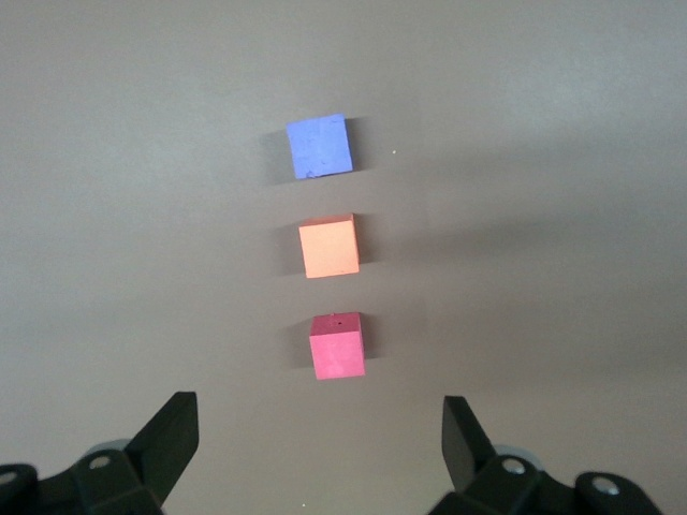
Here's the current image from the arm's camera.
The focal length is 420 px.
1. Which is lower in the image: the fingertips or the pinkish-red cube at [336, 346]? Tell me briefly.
In the image, the fingertips appear lower than the pinkish-red cube at [336, 346].
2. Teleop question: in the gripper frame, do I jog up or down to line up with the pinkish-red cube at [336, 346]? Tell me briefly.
Shift down.
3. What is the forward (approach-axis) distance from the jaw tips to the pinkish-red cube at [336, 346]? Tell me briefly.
Roughly 0.329 m ahead of the tips.
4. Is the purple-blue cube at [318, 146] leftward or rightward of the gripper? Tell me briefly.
Left, as far as I can tell.
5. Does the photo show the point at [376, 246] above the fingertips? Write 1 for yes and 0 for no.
1.
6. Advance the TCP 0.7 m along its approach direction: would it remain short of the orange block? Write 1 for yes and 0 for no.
0
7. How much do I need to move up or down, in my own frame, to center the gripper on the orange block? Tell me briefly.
You need 0.051 m up.
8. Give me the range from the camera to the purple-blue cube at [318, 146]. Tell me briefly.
About 0.439 m from the camera.
